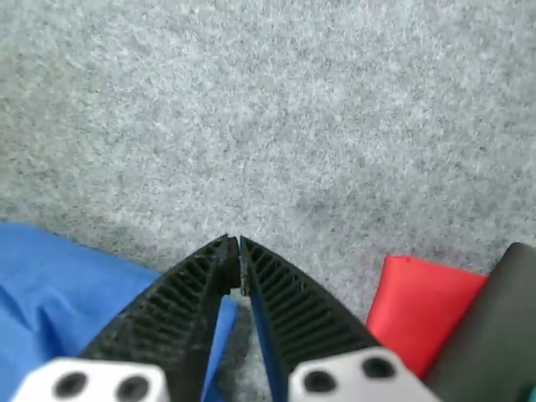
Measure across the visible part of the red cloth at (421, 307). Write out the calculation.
Physical span ≈ 3.2 cm
Edge pixels: (380, 282), (453, 327)
Span in the image = √((453 − 380)² + (327 − 282)²) = 86 px
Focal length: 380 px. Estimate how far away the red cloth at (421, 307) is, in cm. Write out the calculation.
Depth = focal length × physical span ÷ span in the image = 380 × 3.2 ÷ 86 = 14.1 cm
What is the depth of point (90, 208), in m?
0.161
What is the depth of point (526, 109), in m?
0.156
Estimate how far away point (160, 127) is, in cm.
15.8
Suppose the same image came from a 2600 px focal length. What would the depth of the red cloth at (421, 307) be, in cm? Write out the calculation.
Depth = focal length × physical span ÷ span in the image = 2600 × 3.2 ÷ 86 = 96.7 cm
